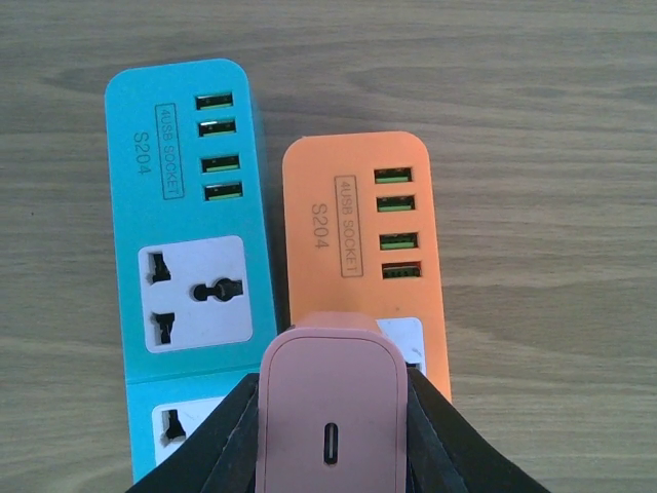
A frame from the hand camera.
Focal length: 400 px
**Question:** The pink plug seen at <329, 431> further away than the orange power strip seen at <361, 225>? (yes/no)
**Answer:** No

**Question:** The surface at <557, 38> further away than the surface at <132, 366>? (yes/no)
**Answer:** Yes

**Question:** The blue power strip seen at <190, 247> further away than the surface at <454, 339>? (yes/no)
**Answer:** No

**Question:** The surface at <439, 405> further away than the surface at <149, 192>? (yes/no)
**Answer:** No

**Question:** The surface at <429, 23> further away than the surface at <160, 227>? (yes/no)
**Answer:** Yes

